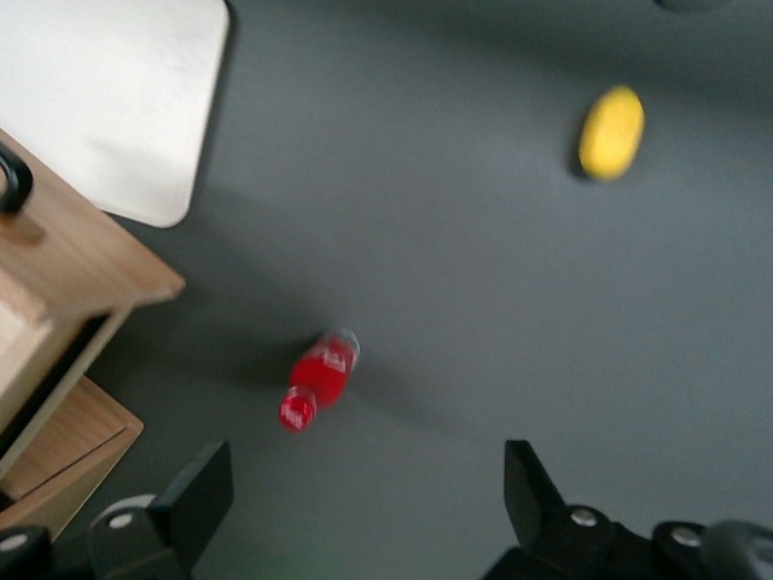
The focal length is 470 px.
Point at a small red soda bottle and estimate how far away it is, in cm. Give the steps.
Position in the image: (320, 373)
Edges: (293, 367), (342, 391)
Apparent size = sqrt((342 - 293)^2 + (391 - 367)^2) = 55 px
True size: about 5.4 cm
Depth = focal length * true size / apparent size = 470 * 5.4 / 55 = 46.1 cm
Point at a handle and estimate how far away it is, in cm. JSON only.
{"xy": [15, 168], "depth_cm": 27.1}
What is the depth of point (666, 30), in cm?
48.5
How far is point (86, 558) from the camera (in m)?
0.092
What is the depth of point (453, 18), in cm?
49.4
